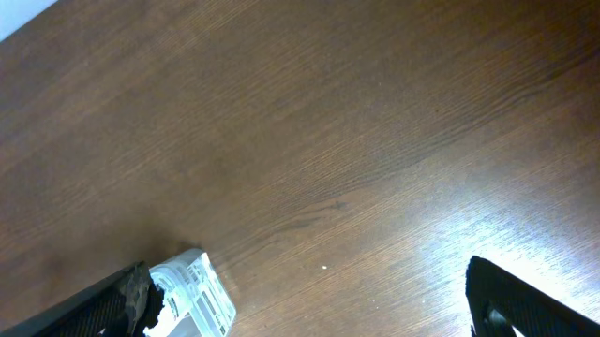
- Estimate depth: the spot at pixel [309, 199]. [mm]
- 392 millimetres.
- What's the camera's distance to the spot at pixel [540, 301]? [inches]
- 2.6 inches.
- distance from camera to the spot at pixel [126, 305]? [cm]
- 7.5 centimetres.
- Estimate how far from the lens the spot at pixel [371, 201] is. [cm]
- 38.6 centimetres.
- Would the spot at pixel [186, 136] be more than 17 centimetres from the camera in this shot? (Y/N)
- Y.
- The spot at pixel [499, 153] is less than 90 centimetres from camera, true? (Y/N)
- Y.
